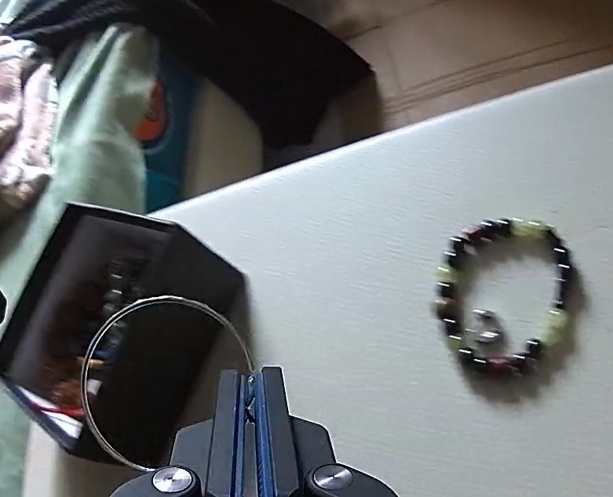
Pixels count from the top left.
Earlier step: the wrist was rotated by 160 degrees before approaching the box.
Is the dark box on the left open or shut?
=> The dark box is open, with its contents showing.
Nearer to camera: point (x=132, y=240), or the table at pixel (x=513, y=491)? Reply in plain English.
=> When point (x=132, y=240) and the table at pixel (x=513, y=491) are compared by distance to the camera, the closer is the table at pixel (x=513, y=491).
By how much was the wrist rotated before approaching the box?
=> The wrist was rotated by 160 degrees.
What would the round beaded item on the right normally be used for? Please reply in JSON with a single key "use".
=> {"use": "worn around the wrist as jewelry"}
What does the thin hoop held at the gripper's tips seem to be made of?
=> Silver-colored metal
